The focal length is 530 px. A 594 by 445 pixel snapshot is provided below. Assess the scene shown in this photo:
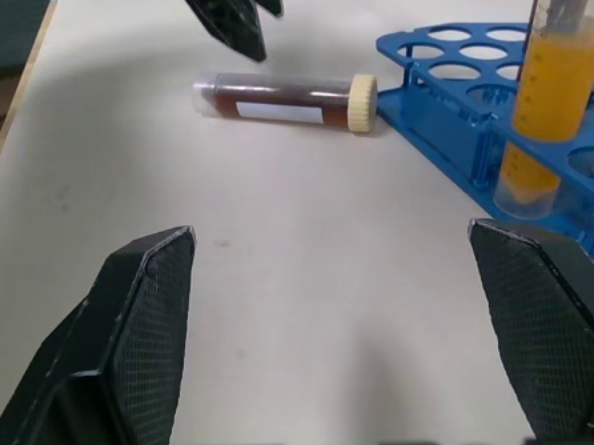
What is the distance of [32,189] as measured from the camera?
0.903 ft

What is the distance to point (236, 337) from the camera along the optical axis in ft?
0.624

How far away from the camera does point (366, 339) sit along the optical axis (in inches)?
7.37

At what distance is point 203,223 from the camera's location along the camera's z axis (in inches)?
9.65

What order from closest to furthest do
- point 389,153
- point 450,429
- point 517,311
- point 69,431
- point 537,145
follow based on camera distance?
1. point 69,431
2. point 517,311
3. point 450,429
4. point 537,145
5. point 389,153

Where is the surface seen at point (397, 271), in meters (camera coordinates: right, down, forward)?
(0.041, 0.020, 0.214)

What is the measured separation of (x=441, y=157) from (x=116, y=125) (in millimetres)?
198

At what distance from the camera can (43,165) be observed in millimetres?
295

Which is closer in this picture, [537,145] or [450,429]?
[450,429]

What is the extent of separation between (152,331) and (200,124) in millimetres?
267

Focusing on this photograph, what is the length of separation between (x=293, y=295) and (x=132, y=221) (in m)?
0.093

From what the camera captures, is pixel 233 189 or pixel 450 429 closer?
pixel 450 429

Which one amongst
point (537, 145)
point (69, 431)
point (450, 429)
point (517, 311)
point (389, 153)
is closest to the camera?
point (69, 431)

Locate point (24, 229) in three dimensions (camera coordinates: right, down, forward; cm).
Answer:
(-13.0, 0.4, 24.8)

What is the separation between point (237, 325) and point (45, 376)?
136 millimetres

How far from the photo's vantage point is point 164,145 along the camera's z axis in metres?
0.307

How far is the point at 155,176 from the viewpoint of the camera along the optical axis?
28.1 centimetres

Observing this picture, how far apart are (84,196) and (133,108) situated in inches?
4.00

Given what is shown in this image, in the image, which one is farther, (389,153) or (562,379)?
(389,153)

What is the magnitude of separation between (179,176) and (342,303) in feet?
0.410

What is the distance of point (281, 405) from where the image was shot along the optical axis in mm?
167

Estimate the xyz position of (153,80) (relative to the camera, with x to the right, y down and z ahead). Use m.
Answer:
(-0.104, -0.103, 0.382)

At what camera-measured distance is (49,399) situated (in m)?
0.058
